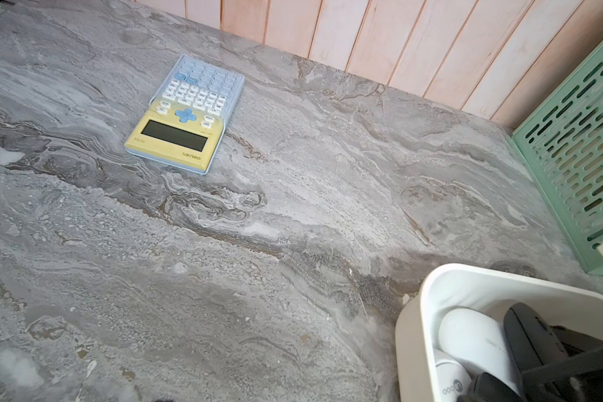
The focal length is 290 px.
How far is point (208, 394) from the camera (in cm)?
21.0
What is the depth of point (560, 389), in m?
0.21
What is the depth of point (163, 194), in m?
0.28
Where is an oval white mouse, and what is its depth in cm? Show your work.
Pixel: (472, 338)
Opposite edges: (438, 330), (511, 357)
Size in pixels = sqrt((511 - 438)^2 + (357 - 330)^2) = 78 px
True size ≈ 6.6 cm
Depth = focal length * true size / size in pixels = 290 * 6.6 / 78 = 24.5 cm
